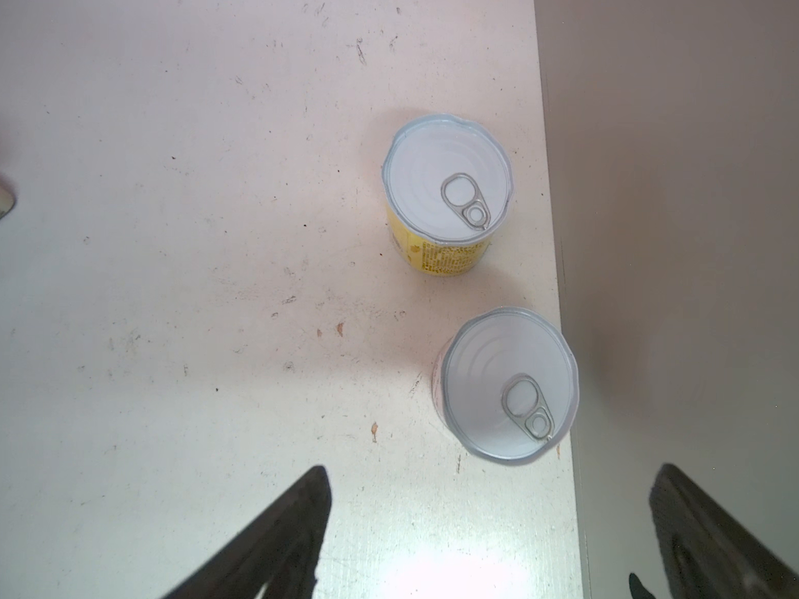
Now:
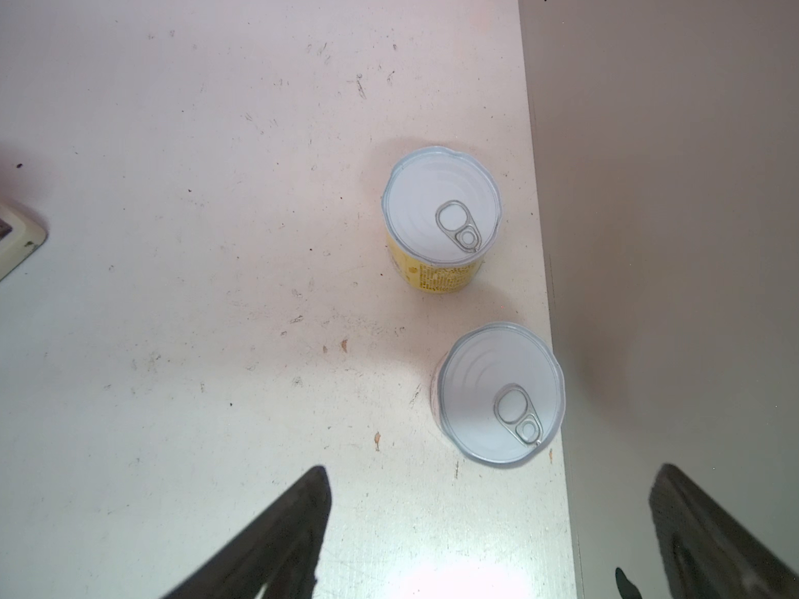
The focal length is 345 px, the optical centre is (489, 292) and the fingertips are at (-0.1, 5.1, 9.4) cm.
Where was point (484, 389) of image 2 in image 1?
[491, 379]
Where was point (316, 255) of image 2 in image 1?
[311, 231]
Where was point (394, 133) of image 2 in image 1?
[396, 103]
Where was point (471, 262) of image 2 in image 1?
[479, 241]
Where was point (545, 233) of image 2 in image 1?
[556, 216]
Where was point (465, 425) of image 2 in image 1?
[470, 417]
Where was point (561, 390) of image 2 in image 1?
[574, 382]
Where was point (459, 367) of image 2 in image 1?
[464, 355]
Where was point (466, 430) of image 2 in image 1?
[471, 422]
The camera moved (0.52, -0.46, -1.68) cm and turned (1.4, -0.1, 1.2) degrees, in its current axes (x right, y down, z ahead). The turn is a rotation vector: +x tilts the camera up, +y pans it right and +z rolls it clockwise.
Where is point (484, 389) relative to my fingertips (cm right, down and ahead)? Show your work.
Same point in image 1: (491, 379)
Lens distortion: small
Corrected for the turn = (491, 379) rotated by (-1.4, 0.1, -1.2) degrees = (494, 388)
Disparity in x = 494 − 484 = 10 px
Pixels from centre = 494 − 489 = 5 px
Depth = (focal length × move right − pixels from centre × move ahead) / disparity = (345 × 0.52 − 5 × (-1.68)) / 10 = (179.4 − (-8.4)) / 10 = 187.8 / 10 = 18.8 cm
Right of the camera ≈ -0.3 cm
Down from the camera ≈ 4.9 cm
Offset = (right, down, depth) − fingertips = (-0.3, 4.9, 18.8) − (-0.1, 5.1, 9.4) = (-0.2, -0.2, 9.4) cm
Is that point where the fingertips would close? no
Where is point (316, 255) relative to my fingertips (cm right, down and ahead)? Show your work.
Same point in image 1: (311, 231)
Lens distortion: small, but non-square pixels can throw off triangulation
Estimated depth ≈ 24.7 cm
Right of the camera = (x − centre x) × depth / focal length = (316 − 489) × 24.7 / 345 = -12.4 cm
Down from the camera = (y − centre y) × depth / focal length = (255 − 292) × 24.7 / 345 = -2.6 cm
Offset = (right, down, depth) − fingertips = (-12.4, -2.6, 24.7) − (-0.1, 5.1, 9.4) = (-12.3, -7.7, 15.3) cm
Is that point where the fingertips would close? no
